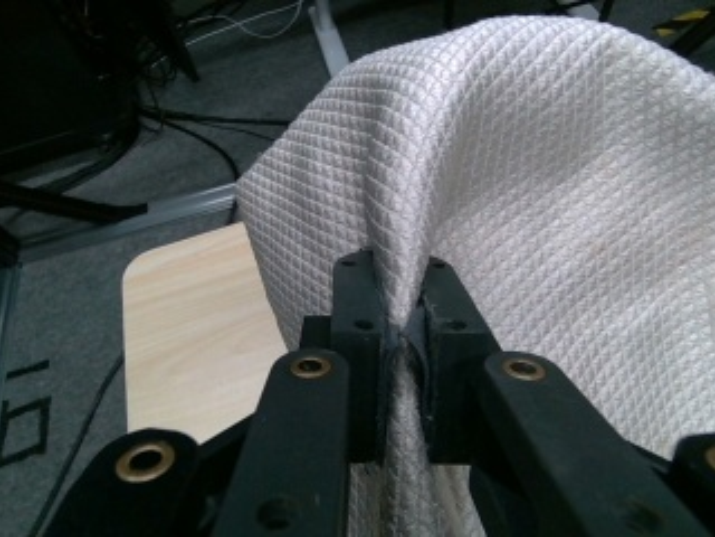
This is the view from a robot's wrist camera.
how far apart the surface at column 1, row 148 and the surface at column 94, row 121 -> 250 mm
Check whether the distance from the camera to the white cloth @ column 566, row 211 is below 370 mm. (Y/N)
Don't guess: give can't see it if it isn't shown. -> Y
Calculate the distance from the surface at column 497, row 245 to the surface at column 36, row 206. -> 1279 mm
